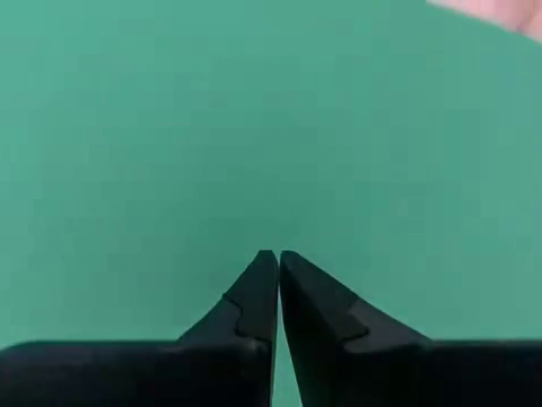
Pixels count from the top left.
- i need the depth for the green sheet at (110, 135)
Answer in m. Round it. Number only.
= 0.12
- Is the spot at pixel (434, 31) farther from the camera than the spot at pixel (303, 377), or is it the other way around?
= spot at pixel (434, 31)
- The spot at pixel (294, 50) is less than 0.07m from camera, true?
= no
- The spot at pixel (402, 219) is how far from the camera in m? Round it. Number only.
= 0.13
- Judging from the image, how far is the spot at pixel (294, 50) from the green sheet at (110, 135) in m? Round it. Number only.
= 0.07
- Estimate, in the real 3D scene, the distance from the spot at pixel (303, 377) to the spot at pixel (95, 17). Answer in m. Round it. Number only.
= 0.12
- Along the viewing direction, how far away is the spot at pixel (95, 17) in m? Round it. Number only.
= 0.12
- Checking: how far is the spot at pixel (254, 52) from my camera right now in m? Round it. Number only.
= 0.12
